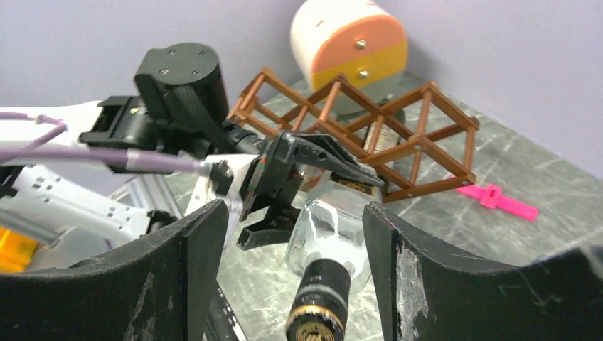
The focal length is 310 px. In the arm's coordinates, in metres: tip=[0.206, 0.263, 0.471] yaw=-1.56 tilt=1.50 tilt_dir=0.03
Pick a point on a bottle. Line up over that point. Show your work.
Bottle: at (325, 255)
Spot straight below the gripper: (354, 339)
Gap right in the image: about 0.006 m (measured parallel to the ground, though from here the point appears left of the landing spot)
Gap up in the image: about -0.001 m
Image right, in the arm's axes = (cos(yaw), sin(yaw)) = (cos(-1.56), sin(-1.56)) = (0.011, -1.000)
Image up, in the arm's axes = (-sin(yaw), cos(yaw)) = (1.000, 0.011)
Move = gap right * image right + gap up * image up = 0.006 * (0.011, -1.000) + (-0.001) * (1.000, 0.011) = (-0.001, -0.006) m
Goal = tip + move = (0.206, 0.263) + (-0.001, -0.006) = (0.205, 0.257) m
Length of the move = sqrt((-0.001)^2 + (-0.006)^2) = 0.006 m
Lined up already (within 0.02 m)? 0.006 < 0.02, so yes
